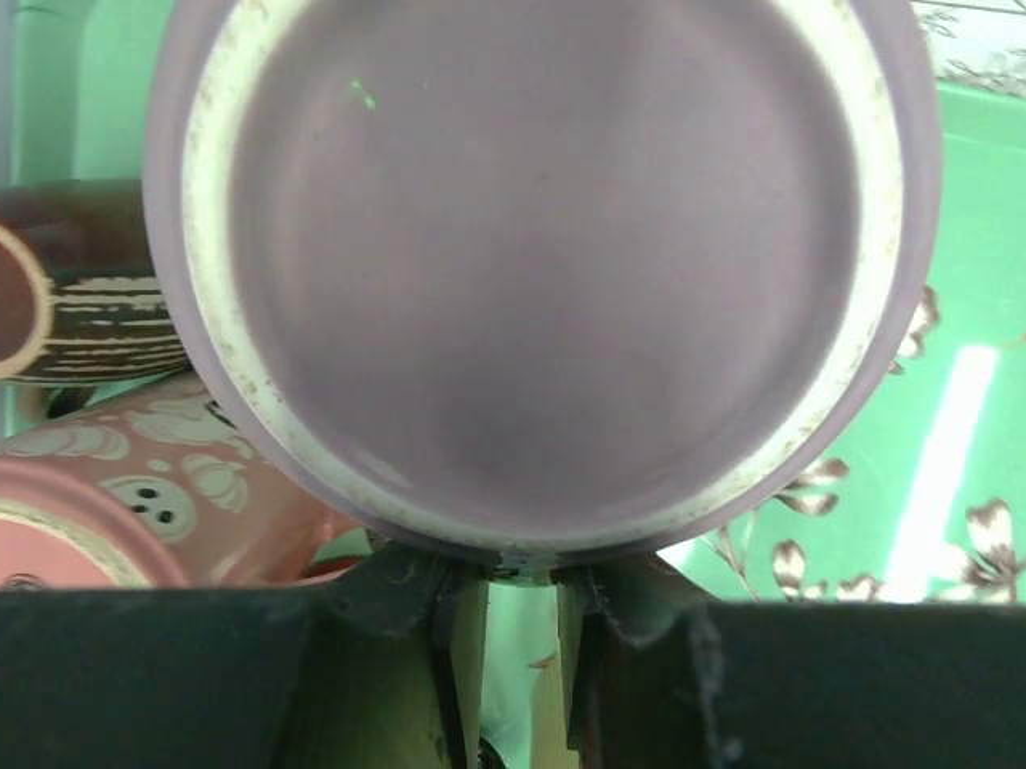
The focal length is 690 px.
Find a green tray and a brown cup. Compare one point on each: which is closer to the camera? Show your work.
Green tray: pixel (1012, 444), depth ≈ 25.9 cm
Brown cup: pixel (21, 289), depth ≈ 16.5 cm
Compare the depths: 16.5 < 25.9
Closer: brown cup
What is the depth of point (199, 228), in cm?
8.1
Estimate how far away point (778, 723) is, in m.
0.030
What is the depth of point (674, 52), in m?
0.078
